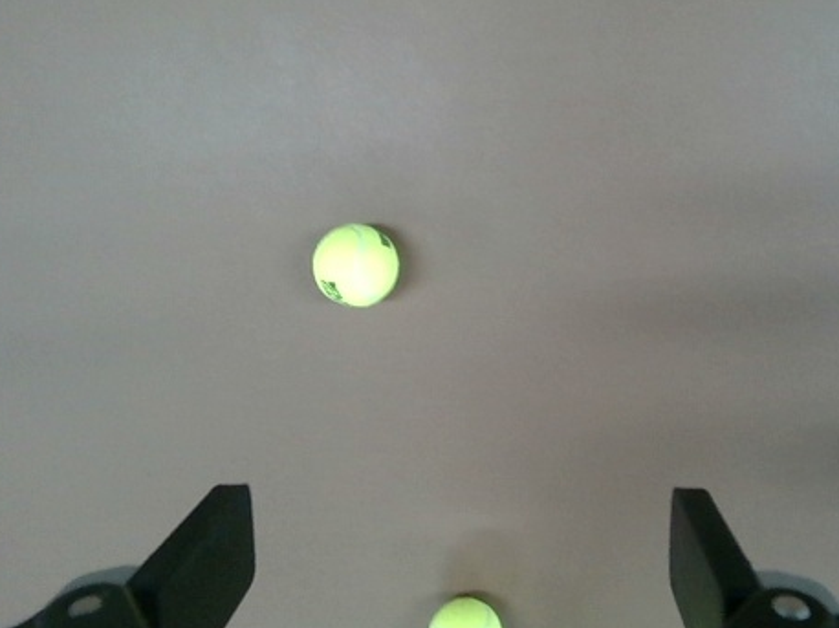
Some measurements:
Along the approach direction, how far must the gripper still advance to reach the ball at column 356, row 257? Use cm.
40.0cm or so.
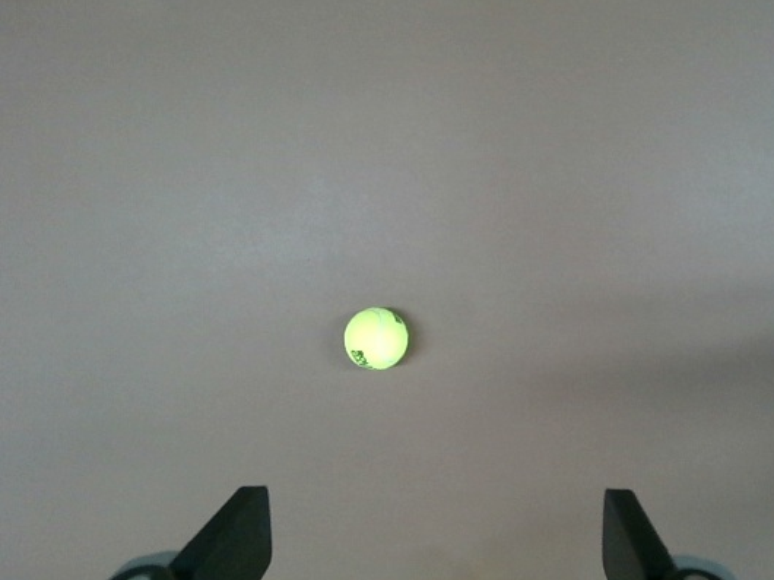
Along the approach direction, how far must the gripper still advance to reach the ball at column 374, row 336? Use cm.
43.1cm or so.
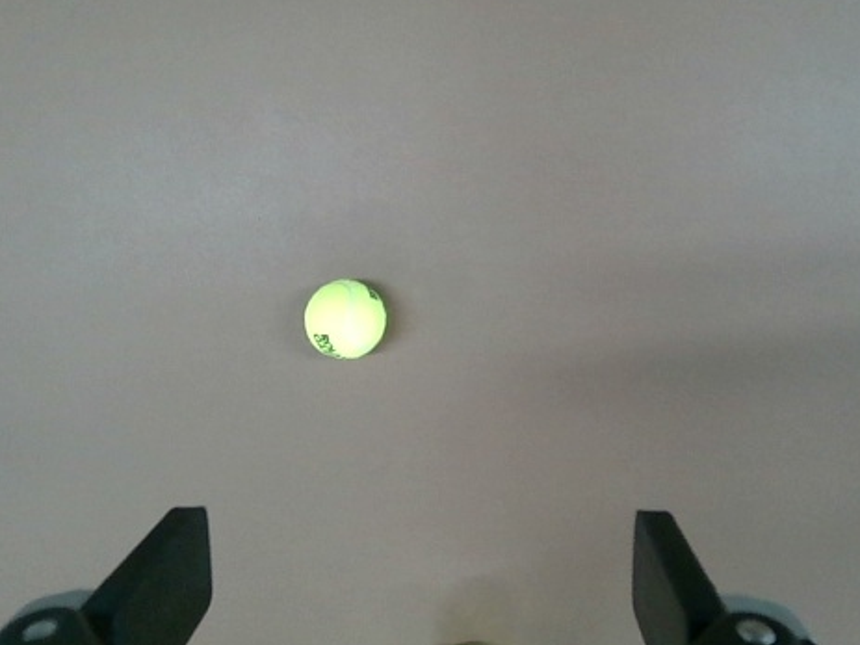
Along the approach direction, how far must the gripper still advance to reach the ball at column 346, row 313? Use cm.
43.3cm or so.
